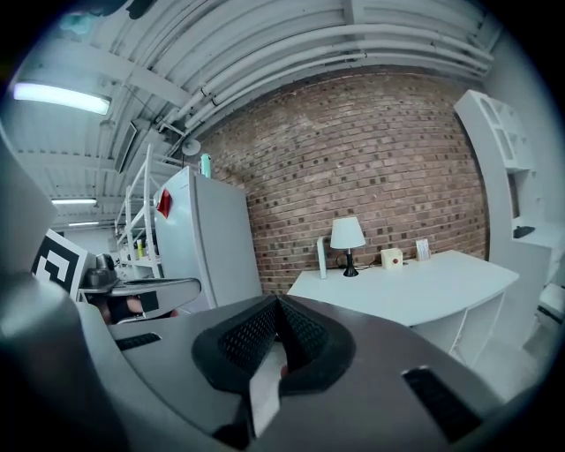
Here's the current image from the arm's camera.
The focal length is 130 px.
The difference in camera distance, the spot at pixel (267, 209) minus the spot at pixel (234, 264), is 23.4 cm.
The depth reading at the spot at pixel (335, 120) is 77.4 cm.
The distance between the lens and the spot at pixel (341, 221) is 67.3 cm.
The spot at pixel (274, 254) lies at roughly 101.6 cm from the camera.
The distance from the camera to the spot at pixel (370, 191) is 75.0 cm.
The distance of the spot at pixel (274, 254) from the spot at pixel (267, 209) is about 35.1 cm.
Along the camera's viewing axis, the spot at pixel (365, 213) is 77.4 cm out.
